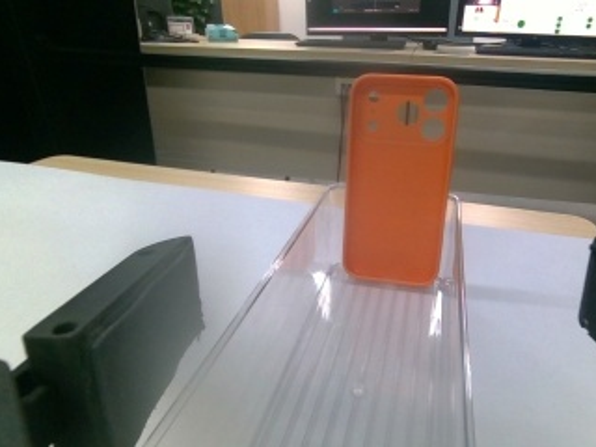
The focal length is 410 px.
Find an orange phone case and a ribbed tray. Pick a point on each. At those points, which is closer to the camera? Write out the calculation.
Orange phone case: pixel (405, 105), depth ≈ 28.4 cm
Ribbed tray: pixel (336, 367), depth ≈ 24.7 cm
Comparison: 24.7 < 28.4
Closer: ribbed tray
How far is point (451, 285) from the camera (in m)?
0.32
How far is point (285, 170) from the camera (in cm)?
164.6
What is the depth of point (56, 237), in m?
0.38
